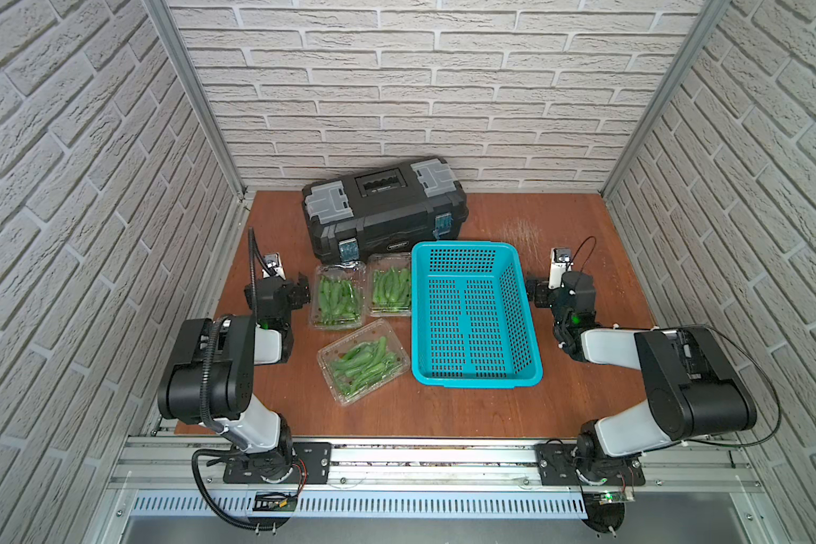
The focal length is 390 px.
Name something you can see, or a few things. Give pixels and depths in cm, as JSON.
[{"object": "teal plastic basket", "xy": [472, 320], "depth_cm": 94.9}, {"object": "aluminium front rail", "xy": [190, 468], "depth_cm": 69.1}, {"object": "black plastic toolbox", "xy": [388, 210], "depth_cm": 95.6}]
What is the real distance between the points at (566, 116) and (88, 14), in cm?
107.5
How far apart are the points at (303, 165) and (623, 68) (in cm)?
91.5
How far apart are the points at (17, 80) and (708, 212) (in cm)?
126.9
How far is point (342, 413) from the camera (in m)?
0.818
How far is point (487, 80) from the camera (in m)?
0.984
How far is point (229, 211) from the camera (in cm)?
122.7
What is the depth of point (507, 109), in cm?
105.8
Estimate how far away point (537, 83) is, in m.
0.991
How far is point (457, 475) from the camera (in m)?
0.750
